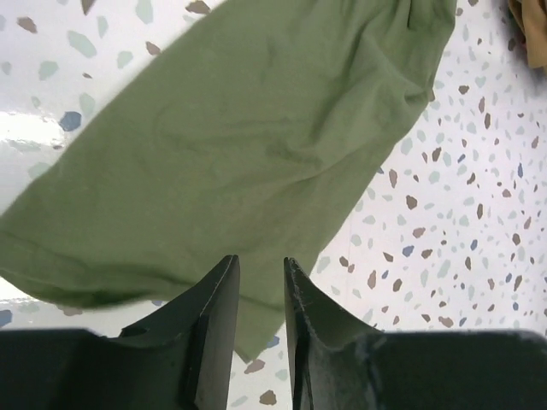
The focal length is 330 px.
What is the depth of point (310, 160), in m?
0.320
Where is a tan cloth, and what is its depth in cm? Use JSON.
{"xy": [523, 13], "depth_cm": 40.6}
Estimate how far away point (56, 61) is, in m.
0.229
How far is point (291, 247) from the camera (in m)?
0.320
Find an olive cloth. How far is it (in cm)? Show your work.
Position in the image: (242, 147)
Edges: (136, 77), (346, 216)
Span in pixels = √((346 - 136)² + (216 - 77)²) = 252 px
True span ≈ 22.7 cm
Depth = focal length × true span / span in pixels = 330 × 22.7 / 252 = 29.7 cm
